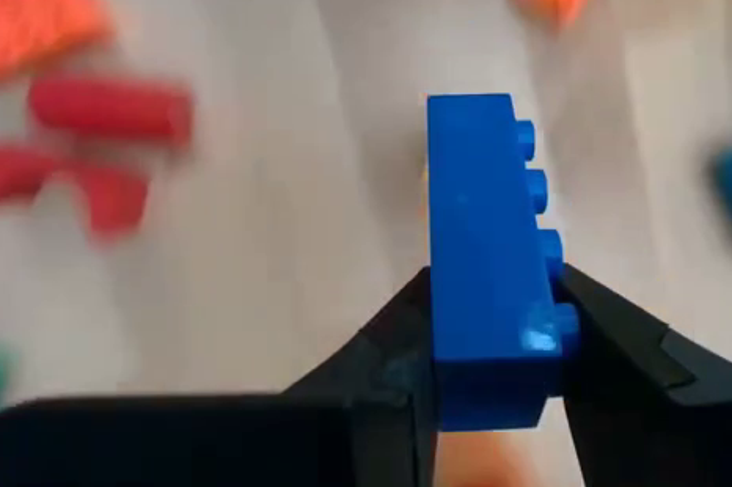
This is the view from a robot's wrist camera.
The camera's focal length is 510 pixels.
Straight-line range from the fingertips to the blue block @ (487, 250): 2.5 centimetres.
